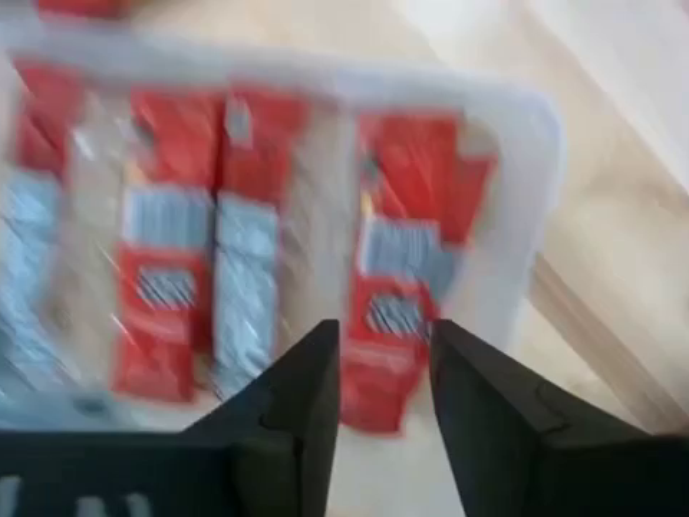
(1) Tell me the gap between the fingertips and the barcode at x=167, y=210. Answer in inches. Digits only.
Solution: 5.7
